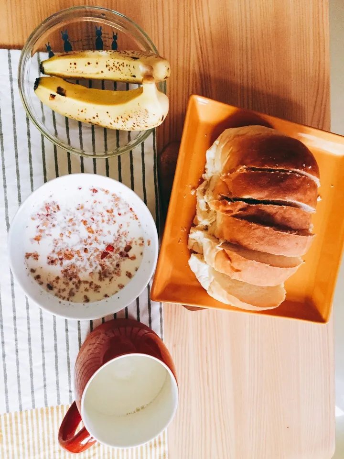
is the white ceramic bowl located at (56, 195) further away than 10 inches from cam
(yes/no) Yes.
In this picture, how far from the camera is the cereal with milk? Tell me briefly. Estimated at 24.5 inches.
What's the camera's distance to the banana bunch? Tell me briefly. It's roughly 22.8 inches from the lens.
How far apart are the banana bunch located at (105, 101) and the cereal with milk located at (85, 245) in real space, point to point? Tell me briefly. Somewhere around 6.3 inches.
Estimate the camera's range to the glass bowl located at (80, 39). Tell me briefly. Approximately 24.7 inches.
What's the range from the camera to the ripe banana with brown spots located at (105, 104)? Tell me briefly. About 22.7 inches.
Tell me the distance between the camera and the surface at (128, 28). Tell me briefly. Estimated at 24.7 inches.
Give me the range from the camera to the surface at (260, 367). Tell me briefly. Around 27.3 inches.
